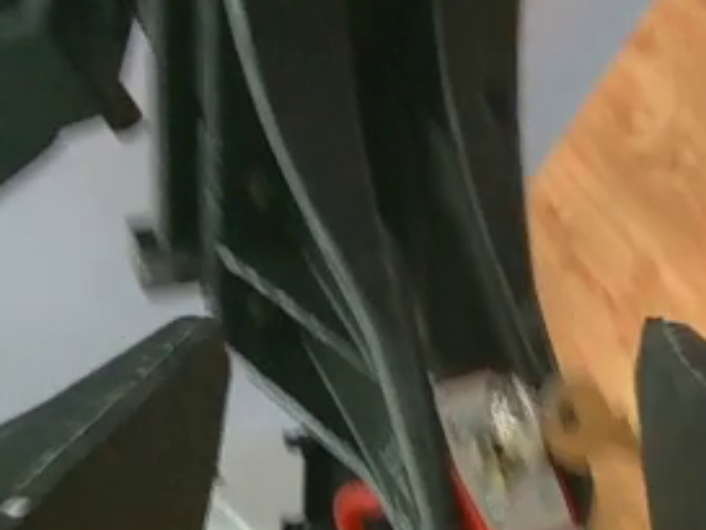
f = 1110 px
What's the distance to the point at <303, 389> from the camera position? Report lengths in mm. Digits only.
226
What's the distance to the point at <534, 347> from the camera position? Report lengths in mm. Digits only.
204
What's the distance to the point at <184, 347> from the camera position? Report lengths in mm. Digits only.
136
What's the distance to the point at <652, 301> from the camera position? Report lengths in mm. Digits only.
575
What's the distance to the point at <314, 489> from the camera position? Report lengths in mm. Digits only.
491
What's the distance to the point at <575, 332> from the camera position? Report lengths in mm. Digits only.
625
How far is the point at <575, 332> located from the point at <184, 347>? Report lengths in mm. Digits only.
511
